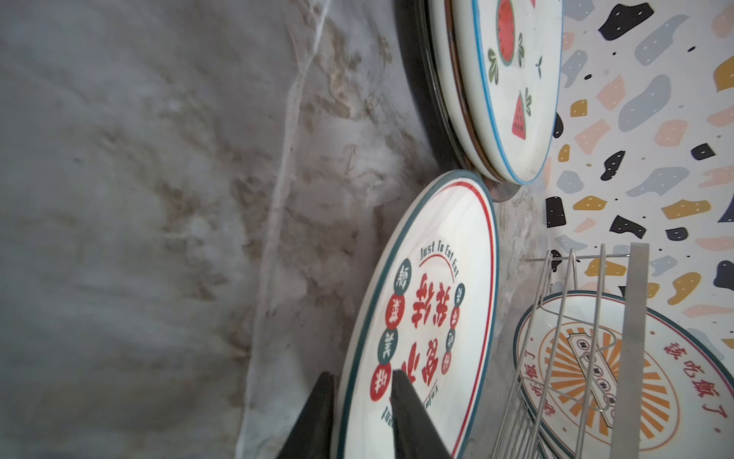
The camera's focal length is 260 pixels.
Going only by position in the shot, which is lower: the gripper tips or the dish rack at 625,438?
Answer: the dish rack at 625,438
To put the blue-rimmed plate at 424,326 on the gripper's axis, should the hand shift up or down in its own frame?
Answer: down
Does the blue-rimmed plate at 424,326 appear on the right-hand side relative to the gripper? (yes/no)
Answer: yes
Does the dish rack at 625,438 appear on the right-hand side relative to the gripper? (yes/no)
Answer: yes
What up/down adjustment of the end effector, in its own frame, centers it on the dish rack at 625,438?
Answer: down 11.4 cm
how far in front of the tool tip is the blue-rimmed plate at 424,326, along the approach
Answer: approximately 6.3 cm
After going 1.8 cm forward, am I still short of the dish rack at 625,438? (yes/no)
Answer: yes
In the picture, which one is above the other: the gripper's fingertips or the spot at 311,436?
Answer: the gripper's fingertips
